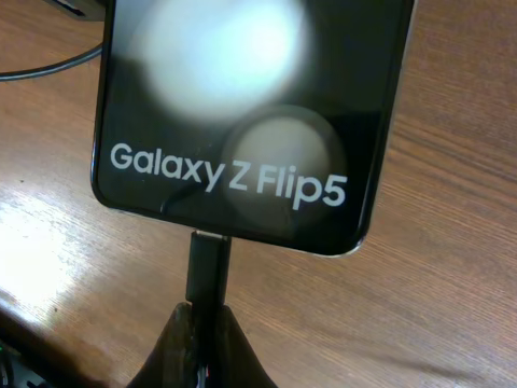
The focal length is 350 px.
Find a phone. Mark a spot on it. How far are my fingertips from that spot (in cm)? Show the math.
Where the fingertips would meet: pixel (208, 321), depth ≈ 9.5 cm
Phone: pixel (249, 84), depth ≈ 7.7 cm
Forward = object depth - fingertip depth = 7.7 - 9.5 = -1.8 cm
Right of the fingertips ≈ 0.9 cm
Down from the fingertips ≈ -5.9 cm
Straight-line distance = √(forward² + right² + down²) = √((-1.8)² + 0.9² + (-5.9)²) = 6.2 cm
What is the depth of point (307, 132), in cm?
7.5
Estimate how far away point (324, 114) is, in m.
0.073
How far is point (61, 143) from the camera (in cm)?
38.5
